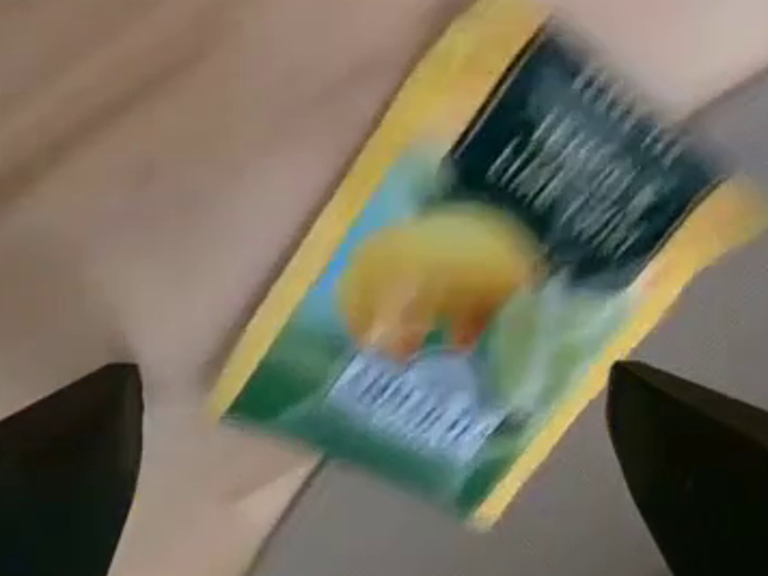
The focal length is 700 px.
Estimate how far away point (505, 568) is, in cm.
14.9
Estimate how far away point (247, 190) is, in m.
0.093
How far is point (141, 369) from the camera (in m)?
0.102
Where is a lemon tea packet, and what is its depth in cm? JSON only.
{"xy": [531, 212], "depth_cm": 10.1}
